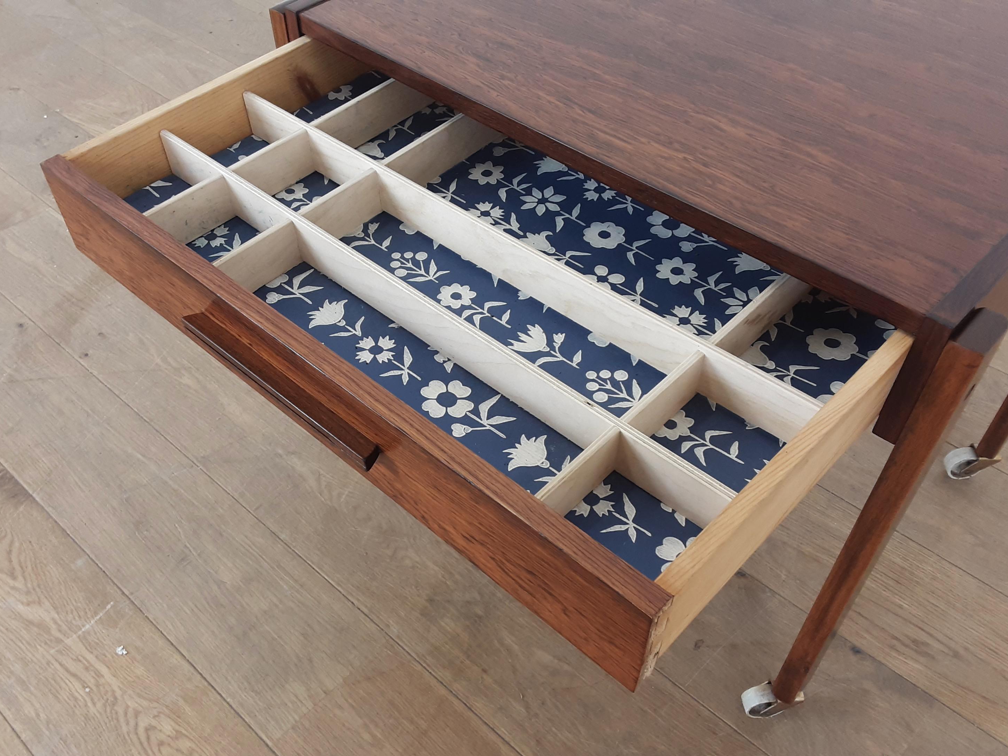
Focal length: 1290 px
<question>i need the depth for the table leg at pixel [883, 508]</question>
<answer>107.0 cm</answer>
